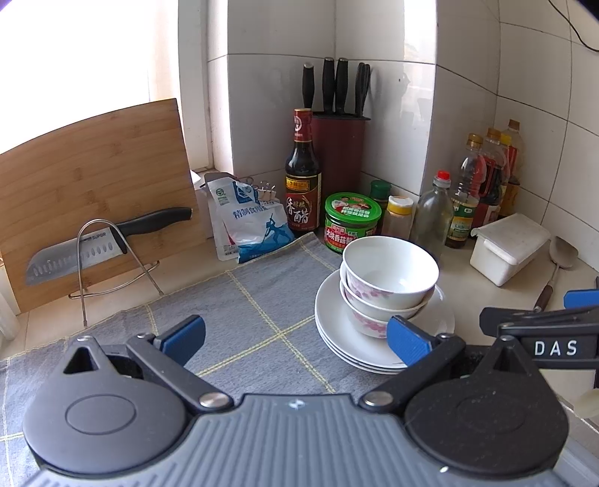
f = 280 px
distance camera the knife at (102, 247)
Depth: 13.0 inches.
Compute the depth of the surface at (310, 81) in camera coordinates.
16.5 inches, roughly.
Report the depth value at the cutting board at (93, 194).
Close to 12.7 inches.
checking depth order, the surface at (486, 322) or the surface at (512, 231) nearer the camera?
I'd say the surface at (486, 322).
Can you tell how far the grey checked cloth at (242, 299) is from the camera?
The camera is 15.5 inches from the grey checked cloth at (242, 299).
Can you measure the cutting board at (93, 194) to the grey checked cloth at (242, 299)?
Roughly 10.8 inches.
